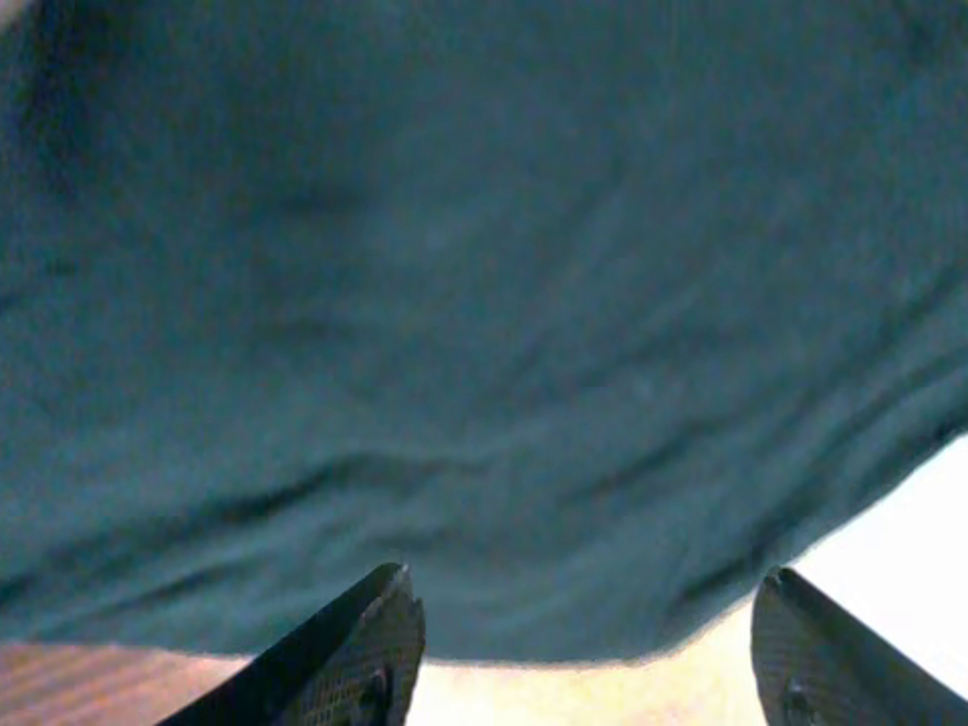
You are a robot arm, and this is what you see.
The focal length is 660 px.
[request] Is the gripper's aim off the black fabric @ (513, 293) by no more than 2 cm? (yes/no)
[reply] no
[request] How far ahead along the tool axis is the black fabric from the TCP? Tell me briefly.
[reply] 17.2 cm forward.
